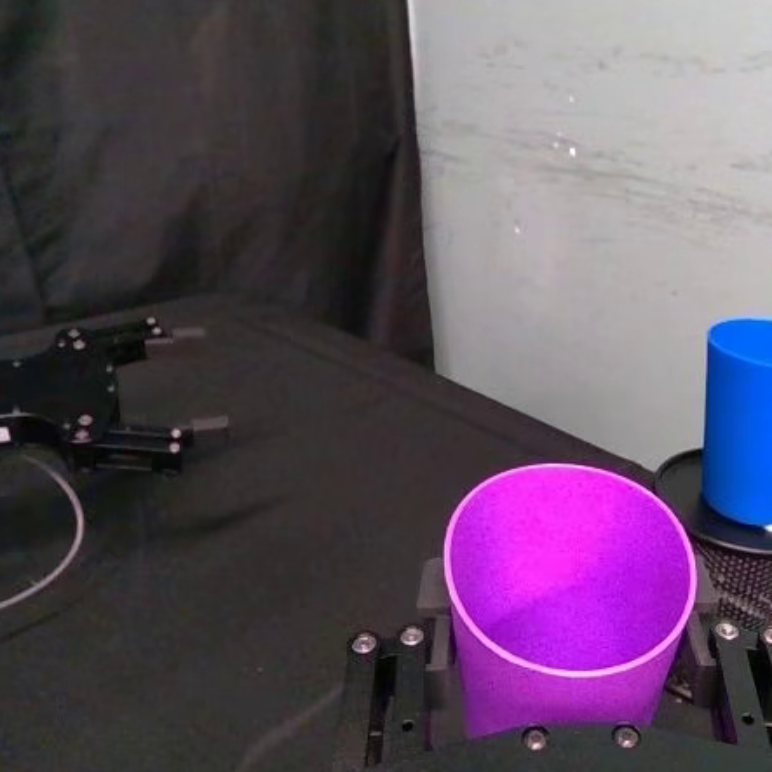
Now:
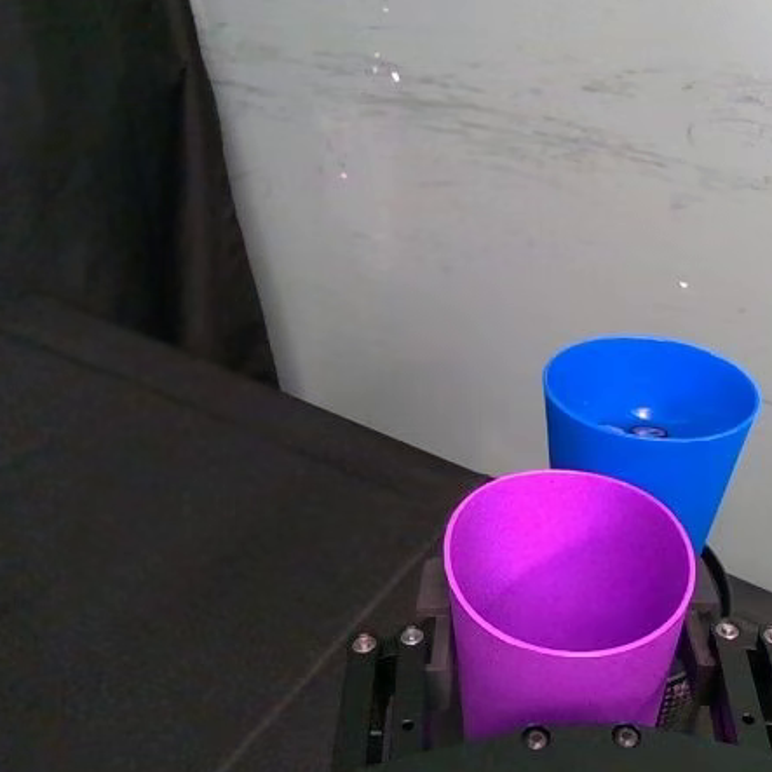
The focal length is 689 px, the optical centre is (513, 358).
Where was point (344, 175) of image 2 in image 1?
[517, 229]
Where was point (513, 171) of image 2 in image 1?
[665, 232]
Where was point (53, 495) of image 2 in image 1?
[306, 436]
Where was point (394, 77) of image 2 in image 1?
[571, 152]
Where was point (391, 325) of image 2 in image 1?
[542, 360]
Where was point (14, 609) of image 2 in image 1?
[290, 501]
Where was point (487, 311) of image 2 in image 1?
[630, 351]
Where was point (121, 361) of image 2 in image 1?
[344, 354]
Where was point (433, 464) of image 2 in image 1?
[589, 449]
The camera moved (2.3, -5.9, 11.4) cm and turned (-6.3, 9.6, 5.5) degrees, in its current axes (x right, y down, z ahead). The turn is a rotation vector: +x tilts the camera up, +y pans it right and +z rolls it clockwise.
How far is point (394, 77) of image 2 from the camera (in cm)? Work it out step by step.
Same point in image 1: (571, 152)
Lens distortion: small
Corrected for the turn = (571, 152) rotated by (6.3, -9.6, -5.5) degrees = (431, 66)
Parallax in x = 431 - 394 = 37 px
Pixels from centre = 431 - 513 = -82 px
Depth = (focal length · move right - pixels from centre · move ahead) / parallax = (689 · 2.3 - (-82) · 11.4) / 37 = (1584.7 - (-934.8)) / 37 = 2519.5 / 37 = 68.1 cm
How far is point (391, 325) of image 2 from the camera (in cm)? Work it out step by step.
Same point in image 1: (542, 360)
Lens distortion: small
Corrected for the turn = (542, 360) rotated by (6.3, -9.6, -5.5) degrees = (422, 286)
Parallax in y = 286 - 325 = -39 px
Pixels from centre = 286 - 358 = -72 px
Depth = (focal length · move down - pixels from centre · move ahead) / parallax = (689 · (-5.9) - (-72) · 11.4) / (-39) = (-4065.1 - (-820.8)) / (-39) = -3244.3 / (-39) = 83.2 cm
